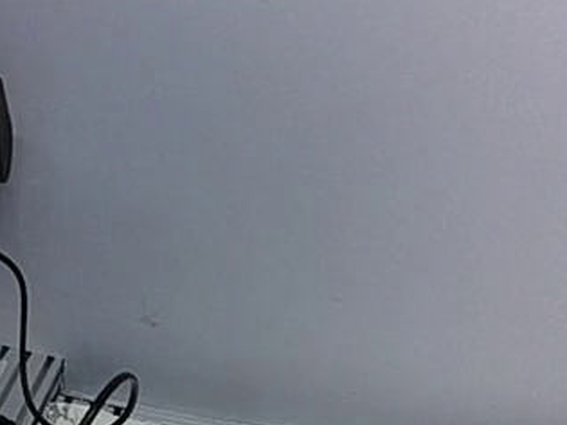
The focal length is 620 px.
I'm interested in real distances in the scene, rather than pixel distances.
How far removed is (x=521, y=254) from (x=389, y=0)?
29.3 cm

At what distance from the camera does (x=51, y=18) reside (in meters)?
0.533

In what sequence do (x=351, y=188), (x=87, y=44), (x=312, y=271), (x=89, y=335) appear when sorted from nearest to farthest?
1. (x=87, y=44)
2. (x=351, y=188)
3. (x=312, y=271)
4. (x=89, y=335)

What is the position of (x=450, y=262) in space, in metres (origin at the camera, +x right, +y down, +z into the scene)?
(0.173, 0.050, 0.626)

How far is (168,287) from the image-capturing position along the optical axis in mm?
648

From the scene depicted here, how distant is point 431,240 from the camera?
61.6 centimetres

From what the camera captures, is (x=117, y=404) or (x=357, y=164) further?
(x=117, y=404)

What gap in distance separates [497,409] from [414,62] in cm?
43.4

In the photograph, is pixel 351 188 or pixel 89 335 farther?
pixel 89 335

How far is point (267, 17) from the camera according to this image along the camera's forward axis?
0.531 meters

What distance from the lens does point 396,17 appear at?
527 millimetres

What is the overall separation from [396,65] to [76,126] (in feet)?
1.012

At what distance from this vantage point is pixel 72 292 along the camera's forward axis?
0.655 meters

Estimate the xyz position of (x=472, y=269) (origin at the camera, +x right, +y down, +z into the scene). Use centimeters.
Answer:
(19.8, 5.8, 62.9)

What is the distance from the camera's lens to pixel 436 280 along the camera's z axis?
0.635 meters

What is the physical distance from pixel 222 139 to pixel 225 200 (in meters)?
0.063

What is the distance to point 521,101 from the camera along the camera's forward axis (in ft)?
1.818

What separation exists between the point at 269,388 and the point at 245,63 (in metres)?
0.369

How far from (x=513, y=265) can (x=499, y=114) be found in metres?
0.166

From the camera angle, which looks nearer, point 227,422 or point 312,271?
point 312,271

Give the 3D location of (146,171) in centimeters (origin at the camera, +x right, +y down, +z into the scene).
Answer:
(-13.3, -4.0, 59.5)

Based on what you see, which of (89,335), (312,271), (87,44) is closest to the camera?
(87,44)

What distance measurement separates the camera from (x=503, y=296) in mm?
642
